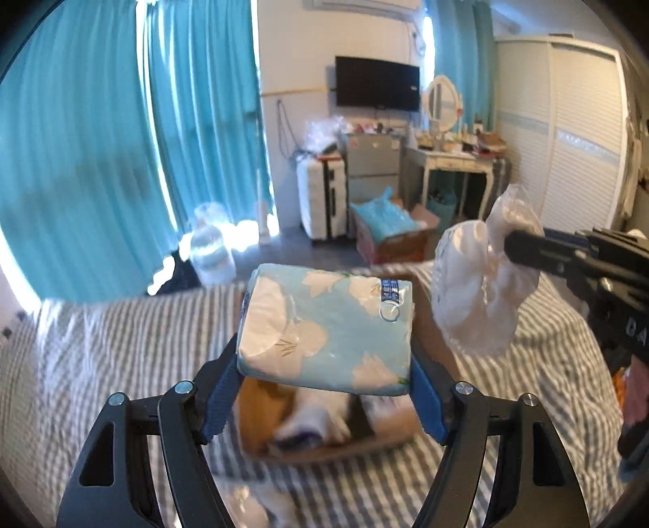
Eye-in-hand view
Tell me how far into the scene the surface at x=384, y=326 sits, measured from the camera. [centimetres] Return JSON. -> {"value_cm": 9.5}
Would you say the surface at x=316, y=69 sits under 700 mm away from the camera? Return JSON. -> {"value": false}
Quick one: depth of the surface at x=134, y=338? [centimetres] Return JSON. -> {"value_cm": 34.6}
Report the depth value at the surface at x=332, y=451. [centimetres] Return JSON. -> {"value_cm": 16.7}
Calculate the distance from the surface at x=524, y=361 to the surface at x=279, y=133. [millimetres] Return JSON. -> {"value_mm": 1949}
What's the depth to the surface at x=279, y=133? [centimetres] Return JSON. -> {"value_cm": 167.3}
